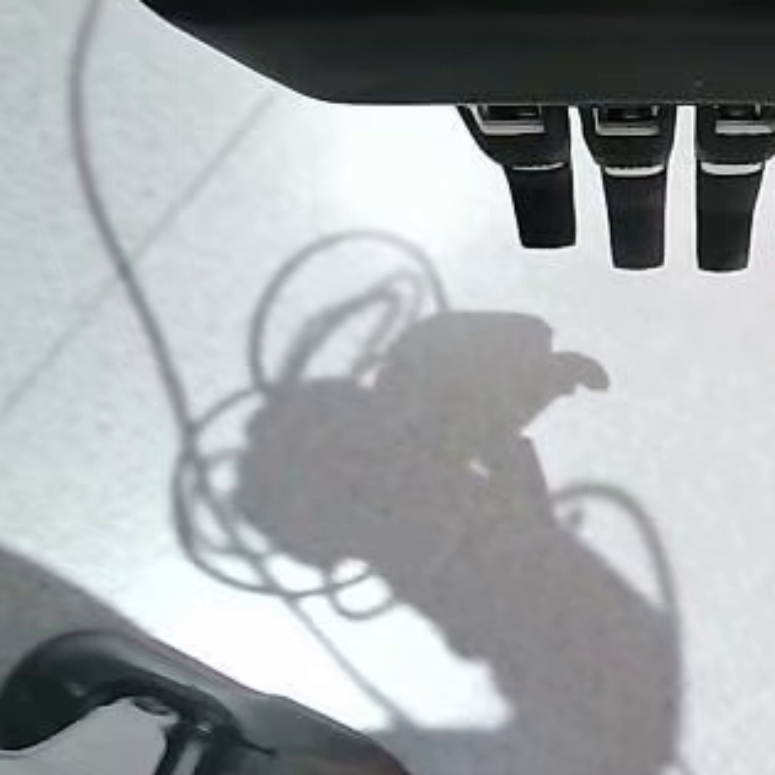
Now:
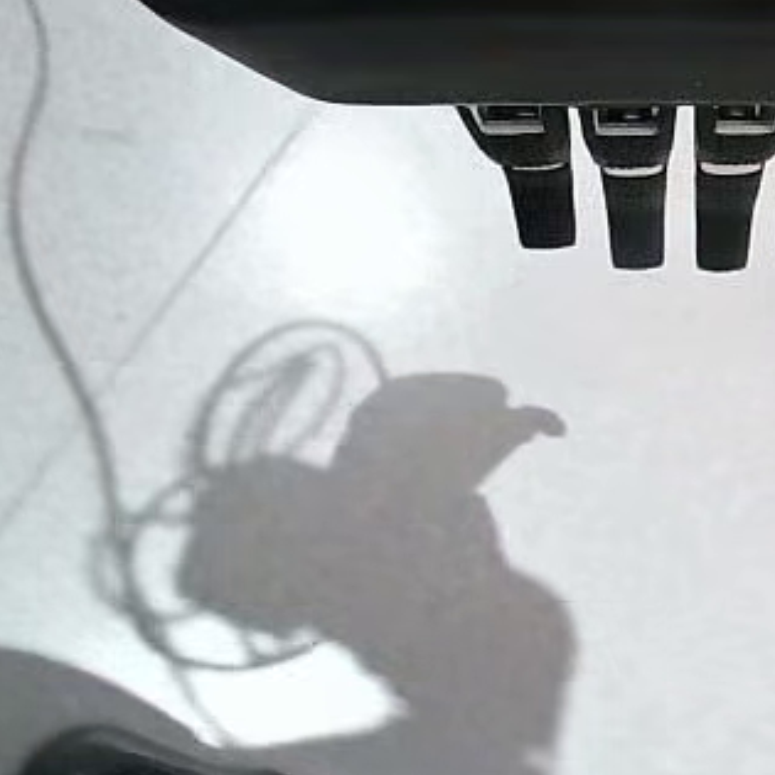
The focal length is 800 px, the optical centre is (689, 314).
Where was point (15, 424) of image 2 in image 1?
[31, 298]
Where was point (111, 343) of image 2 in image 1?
[136, 221]
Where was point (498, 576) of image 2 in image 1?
[541, 521]
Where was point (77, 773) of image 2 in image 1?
[71, 683]
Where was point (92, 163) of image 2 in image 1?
[129, 24]
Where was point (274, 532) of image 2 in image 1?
[303, 441]
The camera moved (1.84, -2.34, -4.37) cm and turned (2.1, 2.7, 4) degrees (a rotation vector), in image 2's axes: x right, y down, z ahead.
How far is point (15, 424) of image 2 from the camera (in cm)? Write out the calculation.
In image 1: (31, 298)
Lens distortion: small
Corrected for the turn = (31, 298) rotated by (-2.1, -2.7, -4) degrees = (-34, 377)
Parallax in x = -34 - 15 = -49 px
Pixels from centre = -34 - 689 = -723 px
Depth = (focal length * move right - pixels from centre * move ahead) / parallax = (800 * 1.84 - (-723) * (-4.37)) / (-49) = (1472 - 3159.51) / (-49) = -1687.51 / (-49) = 34.4 cm
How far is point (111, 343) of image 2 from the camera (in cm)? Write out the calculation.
In image 1: (136, 221)
Lens distortion: small
Corrected for the turn = (136, 221) rotated by (-2.1, -2.7, -4) degrees = (76, 289)
Parallax in y = 289 - 343 = -54 px
Pixels from centre = 289 - 314 = -25 px
Depth = (focal length * move down - pixels from centre * move ahead) / parallax = (800 * (-2.34) - (-25) * (-4.37)) / (-54) = (-1872 - 109.25) / (-54) = -1981.25 / (-54) = 36.7 cm
